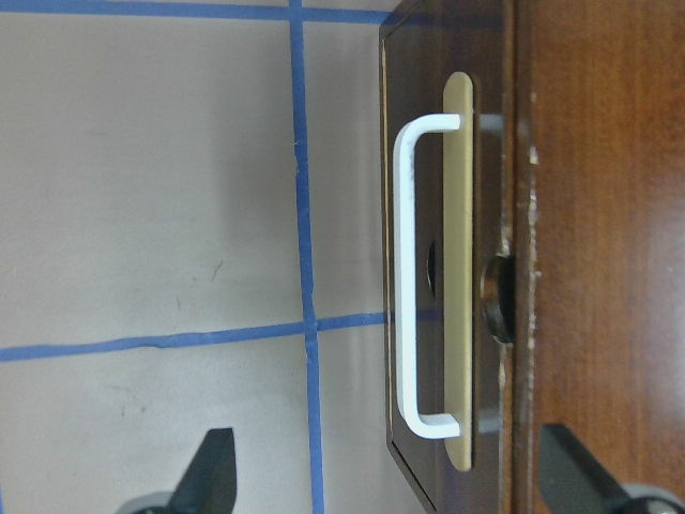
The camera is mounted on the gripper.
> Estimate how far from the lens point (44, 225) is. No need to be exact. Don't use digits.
Thirty-five centimetres.
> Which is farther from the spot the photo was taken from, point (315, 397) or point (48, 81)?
Point (315, 397).
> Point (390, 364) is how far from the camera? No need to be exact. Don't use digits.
Forty-one centimetres.
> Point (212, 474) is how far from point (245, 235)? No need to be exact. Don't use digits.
Twenty-eight centimetres.
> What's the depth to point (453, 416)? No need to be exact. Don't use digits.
Twenty-six centimetres.
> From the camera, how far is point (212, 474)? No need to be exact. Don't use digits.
Twelve centimetres.
